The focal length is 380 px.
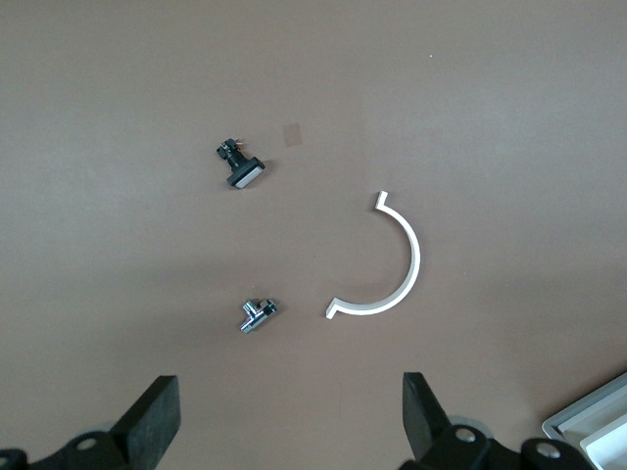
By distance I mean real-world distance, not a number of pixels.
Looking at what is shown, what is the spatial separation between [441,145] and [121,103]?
457mm

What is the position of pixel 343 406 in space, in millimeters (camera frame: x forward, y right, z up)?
(575, 41, -255)

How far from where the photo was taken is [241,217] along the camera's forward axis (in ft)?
1.81

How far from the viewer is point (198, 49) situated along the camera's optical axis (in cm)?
52.6

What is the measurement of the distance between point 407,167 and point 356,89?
0.13 metres

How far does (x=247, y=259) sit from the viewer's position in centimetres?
55.7

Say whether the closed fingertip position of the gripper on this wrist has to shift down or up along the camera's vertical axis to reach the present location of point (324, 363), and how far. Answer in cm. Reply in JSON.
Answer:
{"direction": "down", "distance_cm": 12.5}

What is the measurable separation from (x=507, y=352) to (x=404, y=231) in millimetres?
236

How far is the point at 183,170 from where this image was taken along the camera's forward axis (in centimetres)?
54.6

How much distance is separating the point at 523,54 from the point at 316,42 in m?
0.28

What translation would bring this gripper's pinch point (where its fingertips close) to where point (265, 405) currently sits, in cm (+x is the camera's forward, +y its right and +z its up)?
(41.7, -6.7, -19.4)

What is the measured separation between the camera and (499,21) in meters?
0.51

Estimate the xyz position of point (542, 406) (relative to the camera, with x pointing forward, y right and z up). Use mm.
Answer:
(561, 337, -250)

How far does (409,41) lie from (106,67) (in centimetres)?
42.7

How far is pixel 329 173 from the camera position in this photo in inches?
21.19

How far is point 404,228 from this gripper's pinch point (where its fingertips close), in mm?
407

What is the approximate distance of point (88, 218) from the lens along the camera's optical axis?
0.56m

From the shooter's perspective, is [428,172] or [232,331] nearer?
[428,172]

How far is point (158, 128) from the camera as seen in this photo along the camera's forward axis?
54.1 centimetres

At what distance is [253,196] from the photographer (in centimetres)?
54.6

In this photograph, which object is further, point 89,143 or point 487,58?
point 89,143

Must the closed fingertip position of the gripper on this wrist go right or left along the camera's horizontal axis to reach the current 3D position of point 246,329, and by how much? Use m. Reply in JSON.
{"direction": "left", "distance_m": 0.093}

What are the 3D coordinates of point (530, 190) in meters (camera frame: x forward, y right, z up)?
(0.528, 0.300, 0.068)

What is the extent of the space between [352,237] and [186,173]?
0.839 feet
